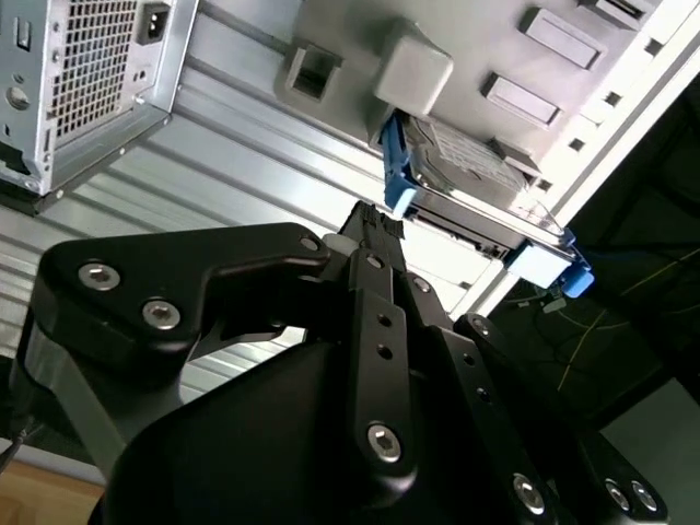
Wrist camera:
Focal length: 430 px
* **the spot at (x=407, y=132) farther than the spot at (x=58, y=268) by:** 0.20m
* **the spot at (x=537, y=125) → the spot at (x=225, y=314) length:** 0.30m
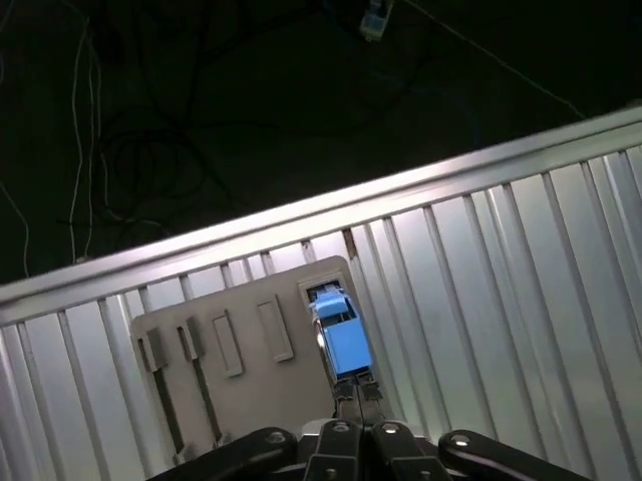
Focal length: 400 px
* **the spot at (x=431, y=89) farther than the spot at (x=344, y=443) by:** 1.11m
* **the spot at (x=344, y=443) → the spot at (x=229, y=311) length:** 0.27m
